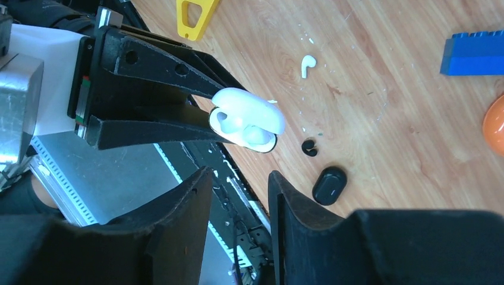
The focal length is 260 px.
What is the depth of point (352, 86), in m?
0.343
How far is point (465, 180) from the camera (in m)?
0.328
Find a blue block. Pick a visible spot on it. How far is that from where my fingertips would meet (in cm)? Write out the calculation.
Where the fingertips would meet: pixel (239, 172), depth ≈ 14.9 cm
Blue block: pixel (473, 56), depth ≈ 26.2 cm
Forward = object depth - fingertip depth = 26.2 - 14.9 = 11.3 cm
Right of the fingertips ≈ 23.8 cm
Down from the fingertips ≈ -10.6 cm
Straight-line distance = √(forward² + right² + down²) = √(11.3² + 23.8² + (-10.6)²) = 28.4 cm
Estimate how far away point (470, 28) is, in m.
0.280
